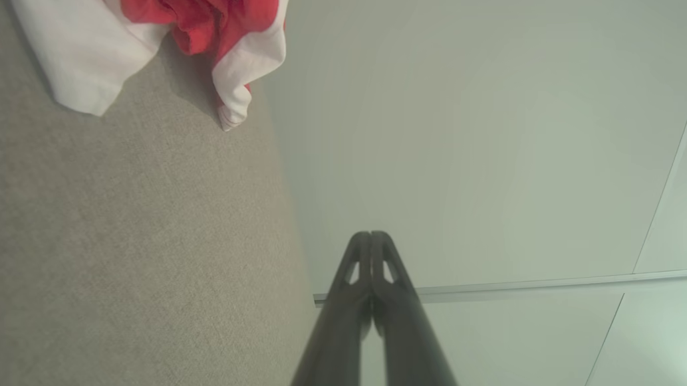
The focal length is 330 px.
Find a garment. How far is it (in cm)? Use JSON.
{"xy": [99, 10], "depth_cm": 14.3}
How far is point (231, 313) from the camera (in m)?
0.269
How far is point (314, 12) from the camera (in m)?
0.639
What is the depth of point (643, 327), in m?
1.076
